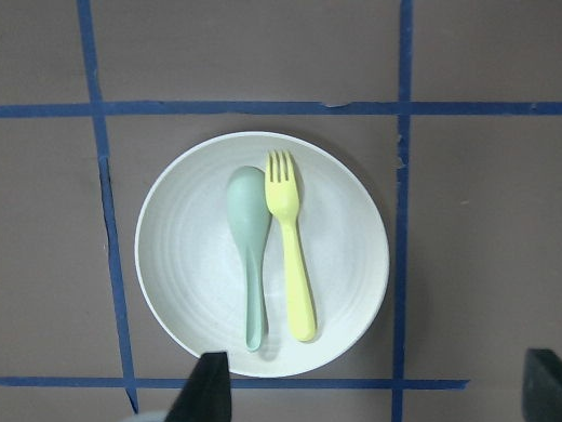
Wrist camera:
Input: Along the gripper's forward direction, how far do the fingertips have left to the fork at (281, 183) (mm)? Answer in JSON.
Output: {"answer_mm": 233}
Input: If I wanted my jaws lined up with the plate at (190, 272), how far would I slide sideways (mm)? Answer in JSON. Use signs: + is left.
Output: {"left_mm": 139}
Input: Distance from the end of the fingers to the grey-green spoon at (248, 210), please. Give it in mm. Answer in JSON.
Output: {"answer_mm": 250}
